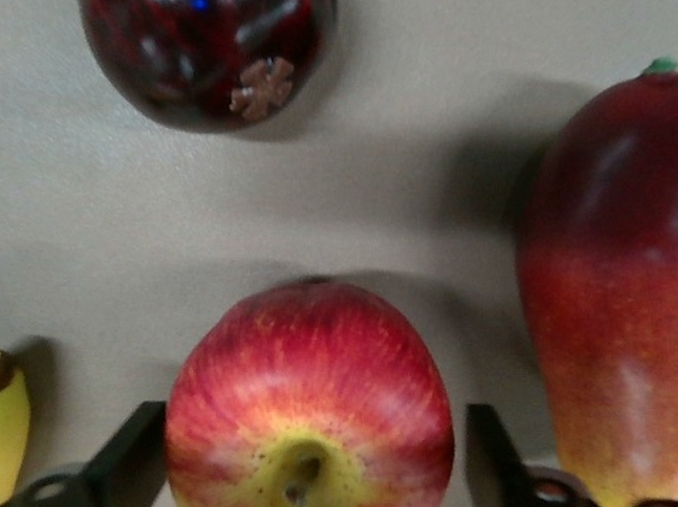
Relative to where the gripper currently aims, the dark fruit @ x=206, y=3 lies 2.0 cm to the left and 11.4 cm up.
To center on the mango @ x=660, y=296, the arm must translate right.
The gap from the gripper tips to the apple @ x=307, y=423 is around 5.4 cm.
